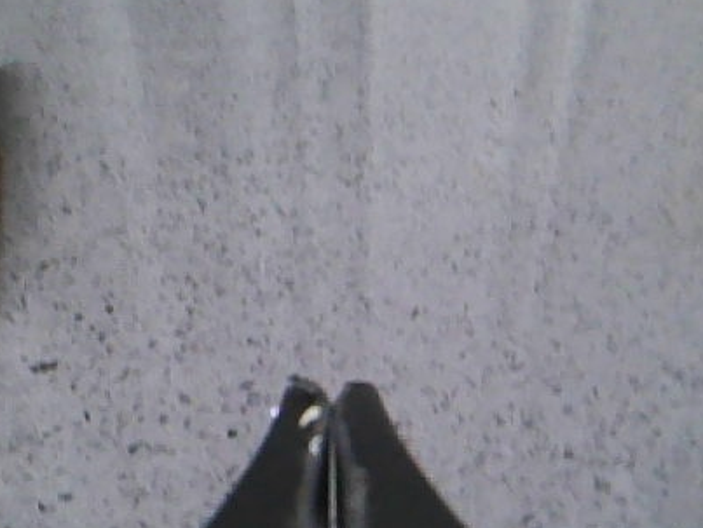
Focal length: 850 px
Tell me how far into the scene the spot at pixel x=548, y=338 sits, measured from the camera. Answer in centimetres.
About 21.3 centimeters.
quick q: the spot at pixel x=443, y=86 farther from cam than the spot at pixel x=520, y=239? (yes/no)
Yes.
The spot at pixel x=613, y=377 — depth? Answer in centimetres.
About 20.3 centimeters.
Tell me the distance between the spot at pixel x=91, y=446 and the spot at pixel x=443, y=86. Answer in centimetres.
About 20.0 centimeters.
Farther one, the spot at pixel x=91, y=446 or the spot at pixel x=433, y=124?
The spot at pixel x=433, y=124.
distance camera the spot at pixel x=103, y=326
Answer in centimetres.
About 21.3 centimeters.
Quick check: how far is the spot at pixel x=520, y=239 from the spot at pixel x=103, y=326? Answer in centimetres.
About 11.7 centimeters.
